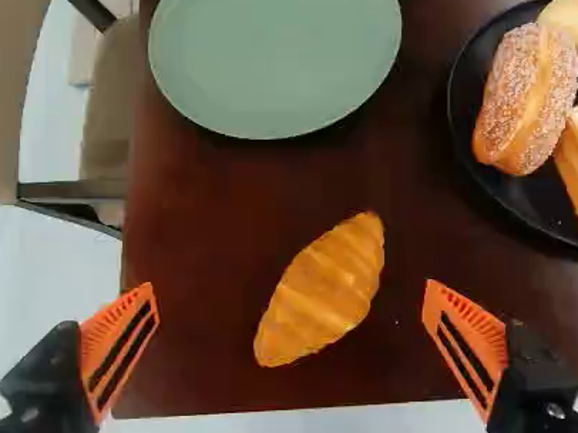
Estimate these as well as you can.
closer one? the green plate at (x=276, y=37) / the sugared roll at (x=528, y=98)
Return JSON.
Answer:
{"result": "sugared roll"}
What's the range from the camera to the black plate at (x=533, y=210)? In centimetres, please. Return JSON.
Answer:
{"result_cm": 28.6}
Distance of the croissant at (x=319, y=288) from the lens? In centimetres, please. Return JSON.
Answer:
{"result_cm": 24.3}
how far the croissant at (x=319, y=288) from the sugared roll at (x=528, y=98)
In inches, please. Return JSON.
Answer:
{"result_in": 8.4}
